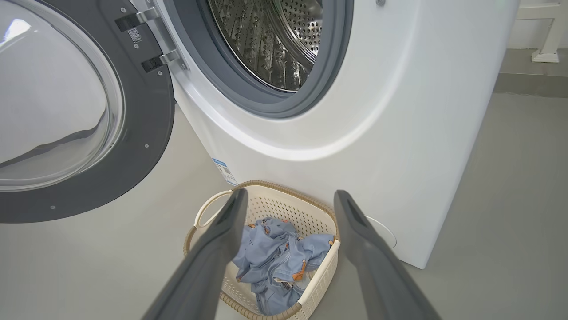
Let me know the depth of the surface at <176, 80>. Answer in millimetres. -> 447mm
Depth difference? the surface at <274, 151> vs. the surface at <434, 215>. Answer in millimetres. -> 148mm
Can you tell if the surface at <109, 261> is closer to the camera than the surface at <379, 66>? -> nope
Next: the surface at <495, 195> or the surface at <367, 102>, which is closer to the camera? -> the surface at <367, 102>
How far is the surface at <176, 80> to the surface at <109, 261> in millimetres? -> 532mm
